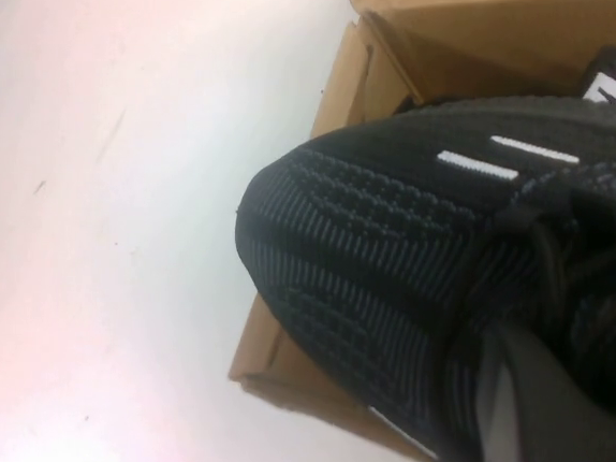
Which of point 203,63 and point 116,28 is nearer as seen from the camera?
point 203,63

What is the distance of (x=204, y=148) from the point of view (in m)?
0.578

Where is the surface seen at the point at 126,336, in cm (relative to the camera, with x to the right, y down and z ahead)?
(-15.3, 8.9, 54.1)

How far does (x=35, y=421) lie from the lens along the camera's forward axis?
1.835 ft

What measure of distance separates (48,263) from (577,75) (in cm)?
50.4

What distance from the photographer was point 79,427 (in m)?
0.529

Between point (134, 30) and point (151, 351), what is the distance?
37.2 centimetres

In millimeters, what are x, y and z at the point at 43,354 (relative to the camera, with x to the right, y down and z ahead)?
(-242, 113, 587)

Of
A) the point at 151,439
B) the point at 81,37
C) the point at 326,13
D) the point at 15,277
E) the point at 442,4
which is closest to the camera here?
the point at 442,4

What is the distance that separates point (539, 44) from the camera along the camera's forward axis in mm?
333

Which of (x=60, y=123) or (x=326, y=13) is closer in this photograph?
(x=326, y=13)

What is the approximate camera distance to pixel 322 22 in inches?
21.93

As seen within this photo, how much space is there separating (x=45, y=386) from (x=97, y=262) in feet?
0.386

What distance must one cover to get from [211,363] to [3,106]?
19.99 inches

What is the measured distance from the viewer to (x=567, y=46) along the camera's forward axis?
1.072 feet

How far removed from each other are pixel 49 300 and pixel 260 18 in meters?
0.331

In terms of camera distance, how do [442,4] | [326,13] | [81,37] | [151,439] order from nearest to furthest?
1. [442,4]
2. [151,439]
3. [326,13]
4. [81,37]

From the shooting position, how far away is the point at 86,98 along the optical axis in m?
0.707

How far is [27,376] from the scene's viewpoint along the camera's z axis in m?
0.588

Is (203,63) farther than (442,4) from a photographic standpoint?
Yes

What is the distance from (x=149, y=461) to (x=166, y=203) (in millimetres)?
220

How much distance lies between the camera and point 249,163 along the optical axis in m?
0.540

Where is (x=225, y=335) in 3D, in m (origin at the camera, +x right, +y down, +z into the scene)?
(-0.062, 0.079, 0.486)
